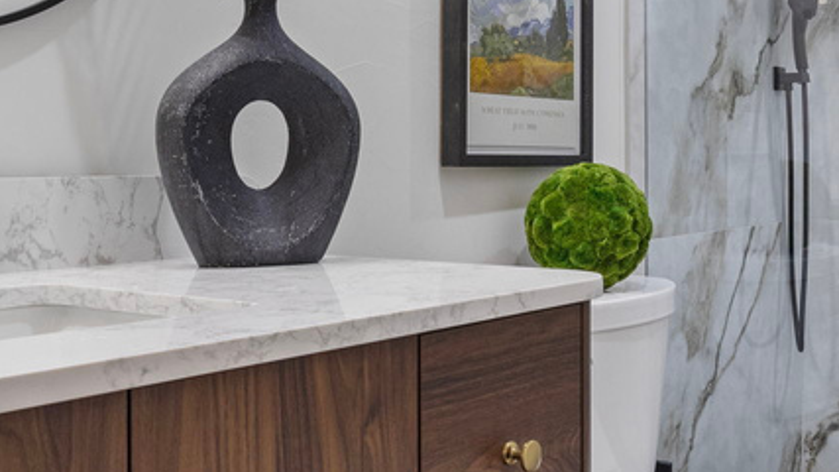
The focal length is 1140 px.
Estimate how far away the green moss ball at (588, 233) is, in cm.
183.9
